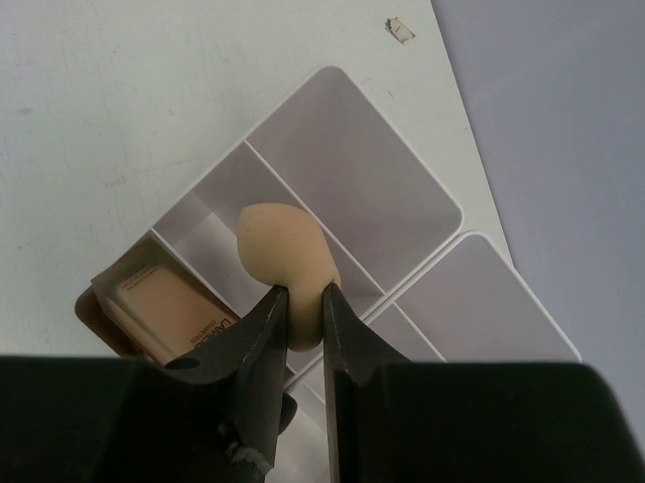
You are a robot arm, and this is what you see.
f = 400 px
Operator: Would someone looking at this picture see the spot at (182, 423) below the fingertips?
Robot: Yes.
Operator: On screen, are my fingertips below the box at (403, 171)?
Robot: Yes.
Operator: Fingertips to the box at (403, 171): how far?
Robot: Roughly 76 mm.
